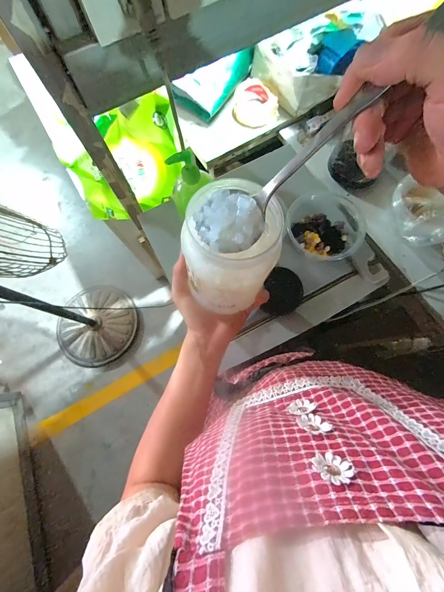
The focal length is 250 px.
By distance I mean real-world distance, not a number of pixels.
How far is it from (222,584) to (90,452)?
1.424m

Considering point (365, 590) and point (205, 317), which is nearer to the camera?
point (365, 590)

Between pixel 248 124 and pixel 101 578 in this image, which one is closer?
pixel 101 578

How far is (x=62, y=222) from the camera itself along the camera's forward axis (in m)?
1.477

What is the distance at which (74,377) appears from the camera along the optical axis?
1296mm

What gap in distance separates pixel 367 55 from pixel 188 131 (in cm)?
64.6

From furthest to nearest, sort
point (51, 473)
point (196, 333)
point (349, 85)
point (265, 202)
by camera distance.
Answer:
point (51, 473) > point (196, 333) > point (265, 202) > point (349, 85)

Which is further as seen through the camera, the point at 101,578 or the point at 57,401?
the point at 57,401

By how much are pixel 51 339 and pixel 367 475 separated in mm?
1546

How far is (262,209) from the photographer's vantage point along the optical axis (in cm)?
22.4

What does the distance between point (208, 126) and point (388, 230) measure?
530mm

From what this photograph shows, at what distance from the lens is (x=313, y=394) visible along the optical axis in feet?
0.891

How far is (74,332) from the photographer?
50.35 inches

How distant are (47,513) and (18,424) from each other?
41.0 cm

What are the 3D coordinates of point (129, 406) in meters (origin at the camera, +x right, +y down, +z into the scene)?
(-0.495, 0.591, 1.341)

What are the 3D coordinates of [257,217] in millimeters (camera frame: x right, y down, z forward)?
(31, -68, 220)

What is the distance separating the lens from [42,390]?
1.263 m

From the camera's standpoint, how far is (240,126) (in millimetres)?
669

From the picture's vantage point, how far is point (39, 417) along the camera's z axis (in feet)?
4.123

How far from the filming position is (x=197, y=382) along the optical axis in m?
0.330

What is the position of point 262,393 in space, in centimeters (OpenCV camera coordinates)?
(4.7, 11.3, 29.1)

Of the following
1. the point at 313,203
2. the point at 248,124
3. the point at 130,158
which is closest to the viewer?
the point at 313,203

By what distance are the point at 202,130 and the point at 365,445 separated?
76.9 cm
